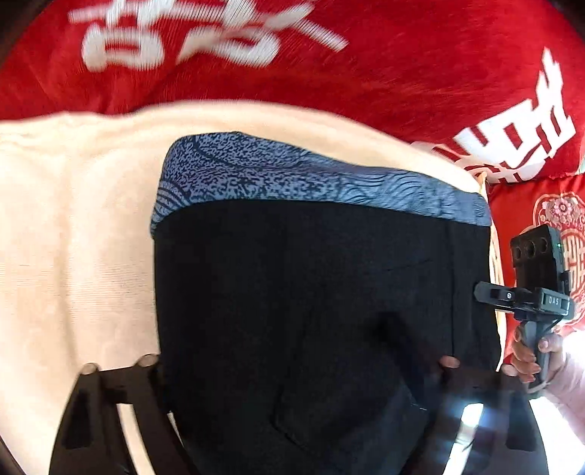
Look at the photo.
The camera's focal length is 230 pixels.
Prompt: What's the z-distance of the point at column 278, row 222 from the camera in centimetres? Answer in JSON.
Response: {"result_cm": 9.3}

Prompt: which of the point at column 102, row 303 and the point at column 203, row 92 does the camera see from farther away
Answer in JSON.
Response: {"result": "point at column 203, row 92"}

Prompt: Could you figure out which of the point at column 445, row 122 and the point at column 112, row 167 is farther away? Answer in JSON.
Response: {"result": "point at column 445, row 122"}

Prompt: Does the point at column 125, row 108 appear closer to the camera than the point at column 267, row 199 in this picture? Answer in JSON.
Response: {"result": false}

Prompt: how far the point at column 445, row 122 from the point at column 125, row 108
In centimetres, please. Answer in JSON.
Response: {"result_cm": 28.1}

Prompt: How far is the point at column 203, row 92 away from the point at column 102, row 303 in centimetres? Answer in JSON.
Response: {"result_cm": 15.5}

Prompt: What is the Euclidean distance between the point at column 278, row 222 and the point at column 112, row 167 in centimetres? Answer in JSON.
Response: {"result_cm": 13.0}

